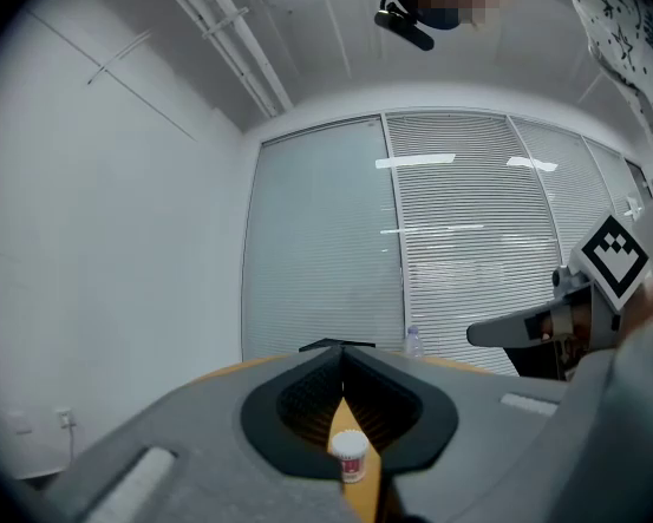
<question>Camera distance of point column 481, row 280? Answer in inches. Digits only.</question>
<answer>30.5</answer>
<question>Is point column 283, row 311 in excess of 63 inches from the lens?</question>
<answer>no</answer>
<question>Give the depth of point column 474, row 248 relative to the camera. Answer in inches. Digits only.</question>
<answer>32.2</answer>
<question>What's the 3D distance point column 283, row 311 to point column 477, row 319? Answer in inches. Digits only.</question>
<answer>45.0</answer>
<question>camera distance: point column 198, row 235 less than point column 429, row 328?</question>
<answer>no</answer>
